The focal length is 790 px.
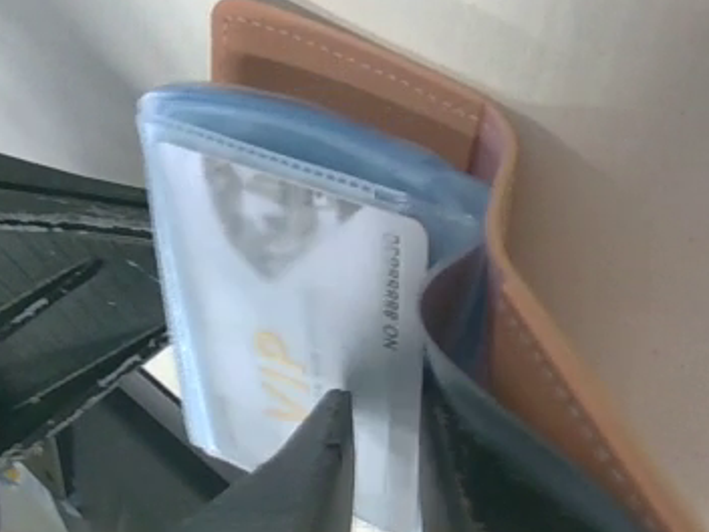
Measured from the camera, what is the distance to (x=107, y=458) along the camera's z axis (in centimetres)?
30.5

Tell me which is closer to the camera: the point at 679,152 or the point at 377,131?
the point at 679,152

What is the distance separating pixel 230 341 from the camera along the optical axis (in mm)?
164

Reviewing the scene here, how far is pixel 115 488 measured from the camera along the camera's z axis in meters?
0.313

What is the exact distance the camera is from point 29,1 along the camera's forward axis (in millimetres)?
214

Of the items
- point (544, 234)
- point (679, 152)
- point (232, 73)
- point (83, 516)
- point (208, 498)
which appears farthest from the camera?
point (83, 516)

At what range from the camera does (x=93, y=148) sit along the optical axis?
223 millimetres

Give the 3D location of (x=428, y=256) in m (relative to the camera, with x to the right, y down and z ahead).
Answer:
(0.013, -0.001, 0.134)

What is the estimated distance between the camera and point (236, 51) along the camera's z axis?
0.156 metres

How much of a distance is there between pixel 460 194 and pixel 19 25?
15.5cm

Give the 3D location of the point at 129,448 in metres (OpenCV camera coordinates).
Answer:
(-0.082, 0.066, 0.286)

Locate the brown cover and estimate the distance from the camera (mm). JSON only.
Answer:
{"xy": [550, 363], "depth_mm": 114}

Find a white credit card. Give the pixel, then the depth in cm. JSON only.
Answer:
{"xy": [293, 319], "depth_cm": 15.4}

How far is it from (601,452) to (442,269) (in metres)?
0.041

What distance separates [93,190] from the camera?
169 millimetres

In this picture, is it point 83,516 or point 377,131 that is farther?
point 83,516

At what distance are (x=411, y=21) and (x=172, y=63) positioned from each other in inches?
2.81

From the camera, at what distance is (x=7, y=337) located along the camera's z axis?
0.166 metres

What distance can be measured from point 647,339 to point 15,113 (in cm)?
20.3
